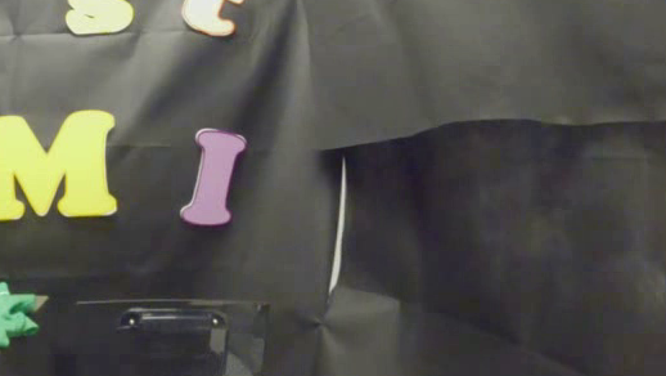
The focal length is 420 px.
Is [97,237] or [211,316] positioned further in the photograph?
[97,237]

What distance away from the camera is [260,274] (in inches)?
43.62

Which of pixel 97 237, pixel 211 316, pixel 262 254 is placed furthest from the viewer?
pixel 262 254

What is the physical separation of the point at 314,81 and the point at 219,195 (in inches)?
18.51

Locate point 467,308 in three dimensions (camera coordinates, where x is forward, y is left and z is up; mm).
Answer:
(780, -291, -249)

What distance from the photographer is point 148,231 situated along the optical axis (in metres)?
0.981

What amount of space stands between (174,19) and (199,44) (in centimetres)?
12.1

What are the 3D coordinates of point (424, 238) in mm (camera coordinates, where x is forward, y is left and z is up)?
(907, -210, -116)

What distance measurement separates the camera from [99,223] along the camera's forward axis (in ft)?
2.999

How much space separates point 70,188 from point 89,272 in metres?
0.257

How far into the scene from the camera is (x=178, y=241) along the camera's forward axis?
40.28 inches

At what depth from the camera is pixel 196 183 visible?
105.4cm

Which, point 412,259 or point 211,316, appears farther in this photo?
point 412,259

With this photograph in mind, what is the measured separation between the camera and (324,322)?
1112 millimetres

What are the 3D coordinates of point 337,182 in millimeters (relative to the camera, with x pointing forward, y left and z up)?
(1175, -14, 19)

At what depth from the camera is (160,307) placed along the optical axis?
63.3 cm

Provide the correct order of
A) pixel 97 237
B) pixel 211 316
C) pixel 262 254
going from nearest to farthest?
pixel 211 316 → pixel 97 237 → pixel 262 254

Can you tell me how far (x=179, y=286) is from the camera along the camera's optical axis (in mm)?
1021

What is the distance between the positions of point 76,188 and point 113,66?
1.321ft

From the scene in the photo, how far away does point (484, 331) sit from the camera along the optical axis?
2.428ft

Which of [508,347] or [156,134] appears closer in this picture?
[508,347]

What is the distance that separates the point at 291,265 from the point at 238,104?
1.723ft

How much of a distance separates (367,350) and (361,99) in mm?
698
